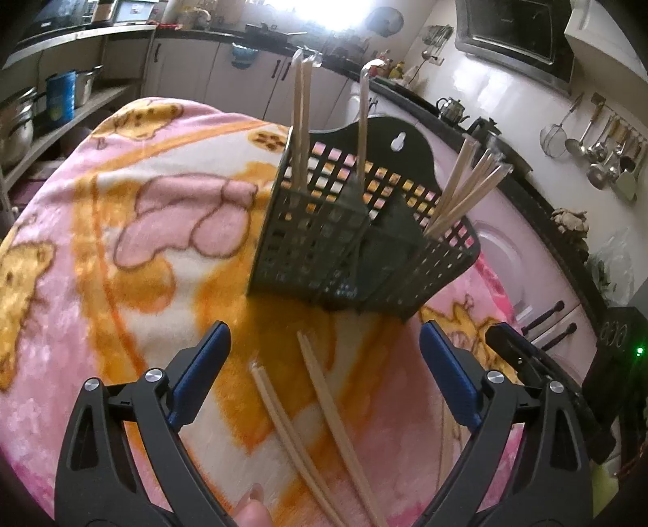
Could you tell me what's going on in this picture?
A gripper with two dark jaws reaches over a colourful blanket in a kitchen, where a dark perforated holder has light wooden sticks standing in it and more sticks lie nearby.
How far from the camera would you say the dark slotted holder at (357, 238) is? A rough figure will do.
17 centimeters
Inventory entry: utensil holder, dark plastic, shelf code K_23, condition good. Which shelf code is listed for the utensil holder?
The shelf code listed is K_23.
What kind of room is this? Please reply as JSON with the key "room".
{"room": "kitchen"}
Estimate the distance that separates point (321, 450) and the dark slotted holder at (357, 238). A rough figure will do.
15 centimeters
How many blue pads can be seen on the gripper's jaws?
There are two blue pads.
